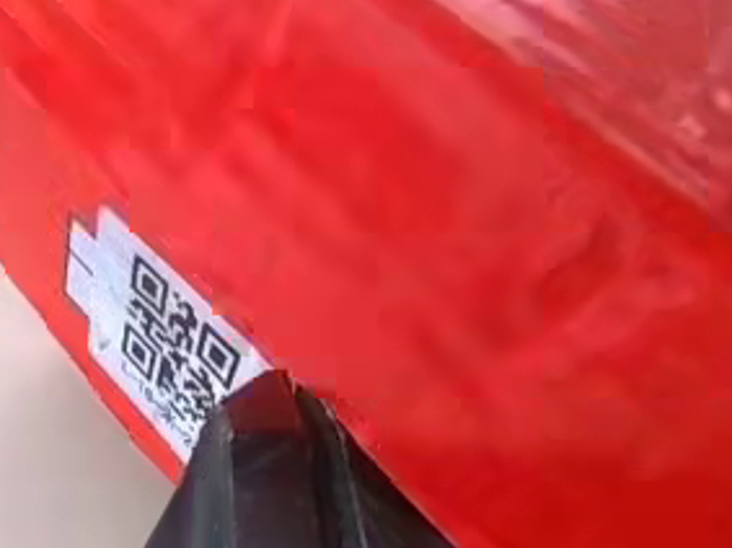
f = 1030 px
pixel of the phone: not found
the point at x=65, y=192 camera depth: 10 cm
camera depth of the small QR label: 10 cm
